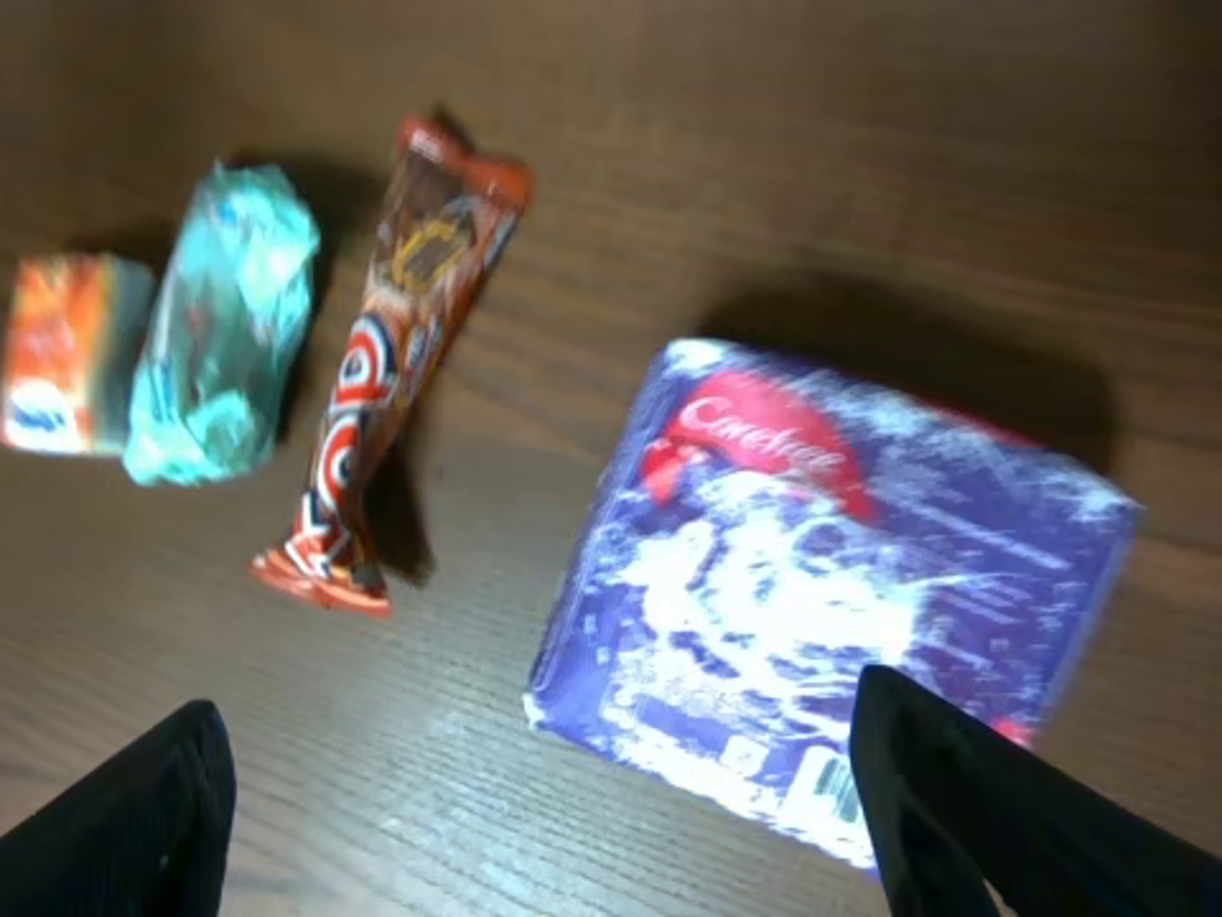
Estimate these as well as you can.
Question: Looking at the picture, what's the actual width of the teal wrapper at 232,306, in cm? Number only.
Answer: 4.9

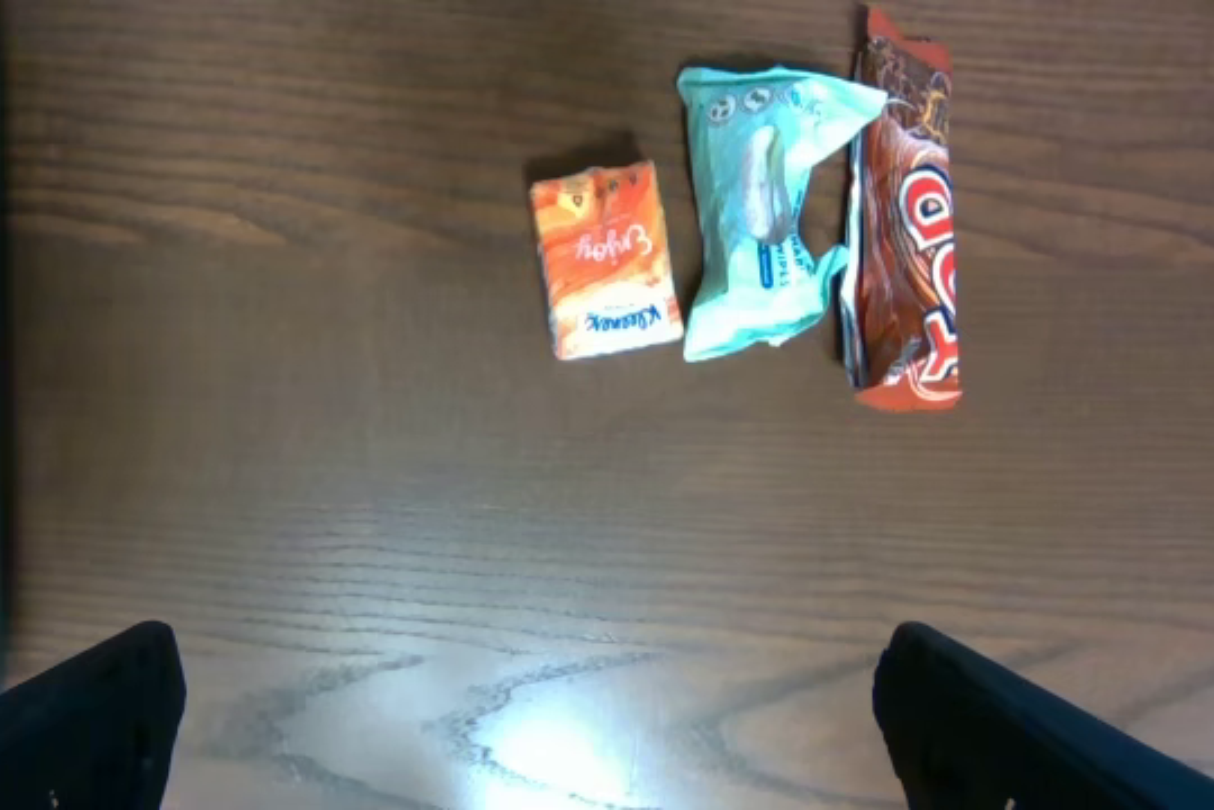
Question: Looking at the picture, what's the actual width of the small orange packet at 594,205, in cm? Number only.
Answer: 4.9

